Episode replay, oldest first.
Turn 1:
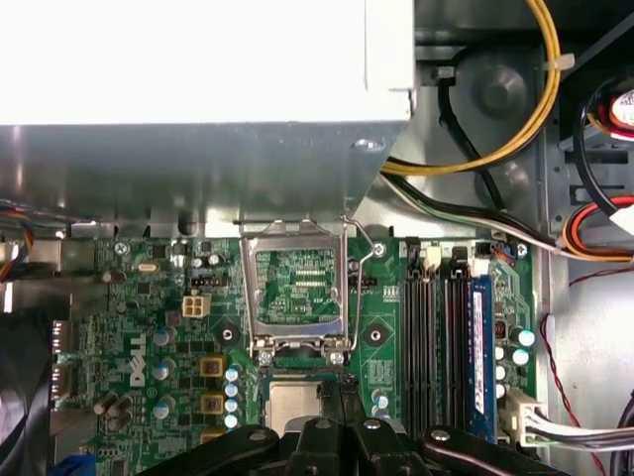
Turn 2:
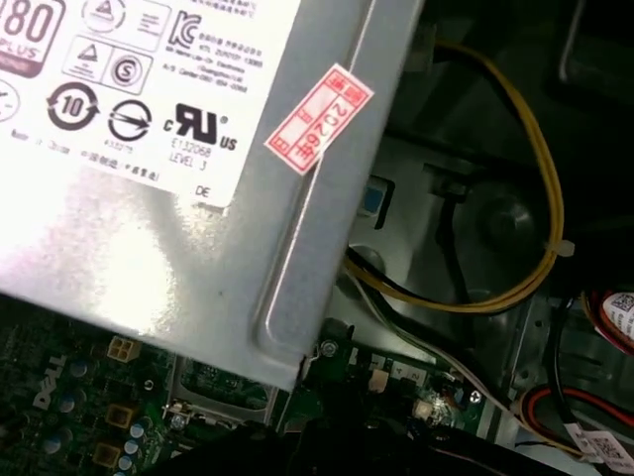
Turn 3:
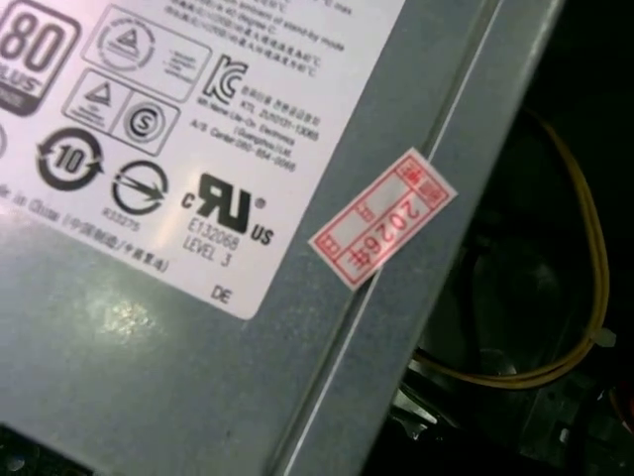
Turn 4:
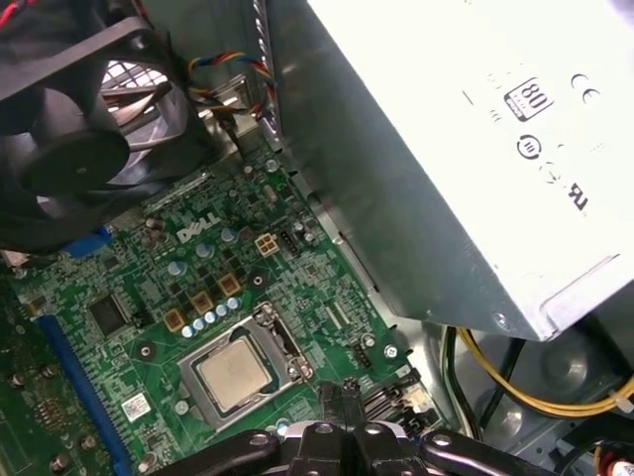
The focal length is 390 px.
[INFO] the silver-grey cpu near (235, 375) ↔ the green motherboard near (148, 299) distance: 6.8 centimeters
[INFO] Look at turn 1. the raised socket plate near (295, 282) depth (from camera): 20.2 centimeters
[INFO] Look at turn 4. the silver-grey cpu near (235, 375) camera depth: 21.9 centimeters
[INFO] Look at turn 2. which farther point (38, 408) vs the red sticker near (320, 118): Point (38, 408)
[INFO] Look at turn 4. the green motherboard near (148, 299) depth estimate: 22.8 centimeters
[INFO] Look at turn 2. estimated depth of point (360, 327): 19.9 centimeters
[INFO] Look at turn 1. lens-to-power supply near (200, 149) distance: 7.7 centimeters
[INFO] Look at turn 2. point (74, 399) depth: 18.6 centimeters
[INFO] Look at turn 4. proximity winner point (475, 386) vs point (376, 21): Point (376, 21)
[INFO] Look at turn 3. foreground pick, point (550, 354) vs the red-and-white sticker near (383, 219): The red-and-white sticker near (383, 219)
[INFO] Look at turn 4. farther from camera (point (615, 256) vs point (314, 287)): Point (314, 287)
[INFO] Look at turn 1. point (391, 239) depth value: 20.2 centimeters
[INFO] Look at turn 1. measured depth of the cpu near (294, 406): 19.1 centimeters
